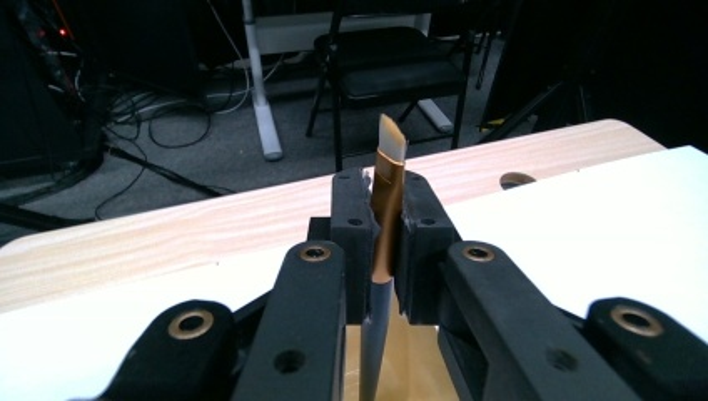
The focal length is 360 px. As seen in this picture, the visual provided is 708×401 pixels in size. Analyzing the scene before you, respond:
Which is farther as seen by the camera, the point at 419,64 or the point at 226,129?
the point at 226,129

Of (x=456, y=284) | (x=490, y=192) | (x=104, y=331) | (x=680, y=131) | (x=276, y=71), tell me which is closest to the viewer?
(x=456, y=284)

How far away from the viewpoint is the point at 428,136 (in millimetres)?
1492

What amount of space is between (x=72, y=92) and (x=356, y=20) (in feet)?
3.549

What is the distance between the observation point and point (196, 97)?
1572mm

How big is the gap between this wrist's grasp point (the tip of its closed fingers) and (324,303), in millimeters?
53

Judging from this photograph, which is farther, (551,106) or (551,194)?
(551,106)

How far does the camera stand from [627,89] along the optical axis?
3.624ft

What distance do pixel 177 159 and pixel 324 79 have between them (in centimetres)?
67.1

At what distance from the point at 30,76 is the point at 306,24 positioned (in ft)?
2.972

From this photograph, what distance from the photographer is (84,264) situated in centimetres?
33.0

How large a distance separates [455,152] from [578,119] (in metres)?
1.086

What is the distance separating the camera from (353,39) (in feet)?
3.868

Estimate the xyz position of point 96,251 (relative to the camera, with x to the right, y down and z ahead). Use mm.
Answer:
(-244, 48, 341)

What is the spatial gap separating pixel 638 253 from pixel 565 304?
0.108 meters

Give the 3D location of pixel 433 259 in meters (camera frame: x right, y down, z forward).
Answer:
(0.018, 0.014, 0.084)

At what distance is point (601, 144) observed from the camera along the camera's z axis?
0.492 m

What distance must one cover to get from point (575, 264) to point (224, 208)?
347 millimetres

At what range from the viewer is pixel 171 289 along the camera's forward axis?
296 millimetres

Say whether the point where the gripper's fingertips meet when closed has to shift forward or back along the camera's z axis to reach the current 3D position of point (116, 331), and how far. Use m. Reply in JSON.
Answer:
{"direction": "forward", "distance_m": 0.162}

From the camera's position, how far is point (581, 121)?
1.266 meters

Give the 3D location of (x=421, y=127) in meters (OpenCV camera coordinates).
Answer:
(0.288, -0.308, 1.536)

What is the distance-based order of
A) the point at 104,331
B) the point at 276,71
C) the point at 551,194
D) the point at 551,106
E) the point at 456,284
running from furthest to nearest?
the point at 276,71 > the point at 551,106 > the point at 551,194 > the point at 104,331 > the point at 456,284

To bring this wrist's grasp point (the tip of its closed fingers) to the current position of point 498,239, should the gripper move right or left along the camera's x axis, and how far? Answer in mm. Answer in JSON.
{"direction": "right", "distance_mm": 133}

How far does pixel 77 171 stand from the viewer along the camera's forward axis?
4.133 ft

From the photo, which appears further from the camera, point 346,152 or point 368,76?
point 346,152

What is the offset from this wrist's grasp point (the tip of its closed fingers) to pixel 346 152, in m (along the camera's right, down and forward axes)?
(-0.032, -0.181, 1.306)
